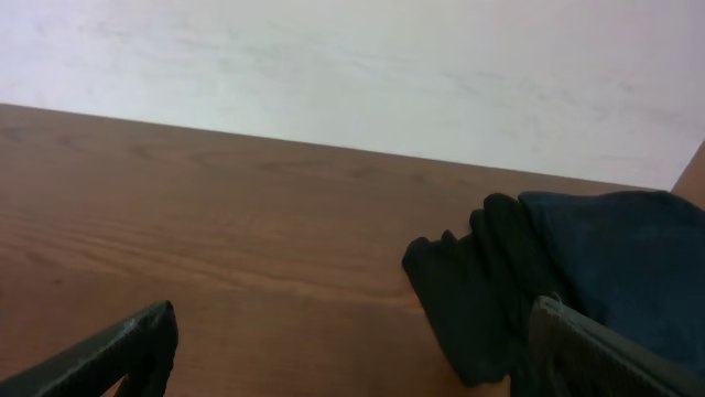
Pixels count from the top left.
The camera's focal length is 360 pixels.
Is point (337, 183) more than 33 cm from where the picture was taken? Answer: Yes.
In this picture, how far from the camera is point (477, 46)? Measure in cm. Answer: 52.2 cm.
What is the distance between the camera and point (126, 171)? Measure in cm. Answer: 47.2 cm.
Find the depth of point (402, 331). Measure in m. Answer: 0.302 m.
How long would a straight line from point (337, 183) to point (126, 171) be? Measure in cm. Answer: 28.3 cm.
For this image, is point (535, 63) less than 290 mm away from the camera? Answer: No.
